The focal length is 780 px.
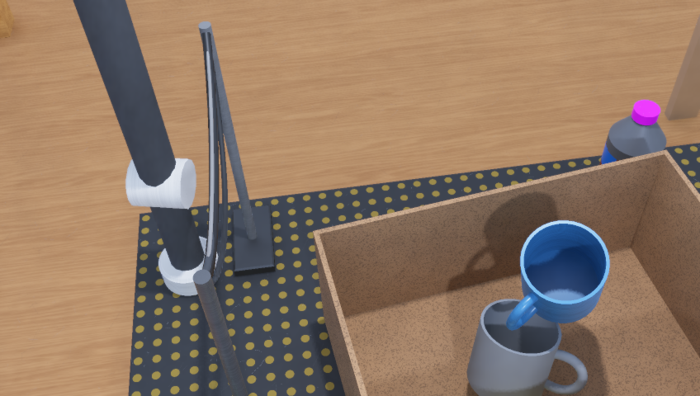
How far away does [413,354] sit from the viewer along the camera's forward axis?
2.927ft

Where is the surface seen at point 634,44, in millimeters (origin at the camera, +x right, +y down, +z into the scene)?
(933, -505, 2550)

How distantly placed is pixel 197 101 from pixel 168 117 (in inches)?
4.27

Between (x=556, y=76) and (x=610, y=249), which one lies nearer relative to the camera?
(x=610, y=249)

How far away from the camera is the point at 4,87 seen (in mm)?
2549

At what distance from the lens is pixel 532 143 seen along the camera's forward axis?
7.464 ft

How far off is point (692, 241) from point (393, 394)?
364 millimetres

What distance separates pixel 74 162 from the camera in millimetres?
2307

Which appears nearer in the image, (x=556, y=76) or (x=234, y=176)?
(x=234, y=176)

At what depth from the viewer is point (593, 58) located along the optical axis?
2.513 meters

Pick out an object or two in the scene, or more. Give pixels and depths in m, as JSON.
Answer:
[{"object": "mug", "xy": [516, 368], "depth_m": 0.765}]

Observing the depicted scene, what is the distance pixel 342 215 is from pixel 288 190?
1.177 metres

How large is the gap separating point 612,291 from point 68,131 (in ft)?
6.254

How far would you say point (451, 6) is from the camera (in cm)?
272.9

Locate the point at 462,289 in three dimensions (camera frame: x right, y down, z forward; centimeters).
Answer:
(13.7, 11.1, 94.7)

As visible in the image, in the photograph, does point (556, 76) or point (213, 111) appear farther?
point (556, 76)

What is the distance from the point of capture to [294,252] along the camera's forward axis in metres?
0.998

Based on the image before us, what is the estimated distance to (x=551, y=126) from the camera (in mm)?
2318
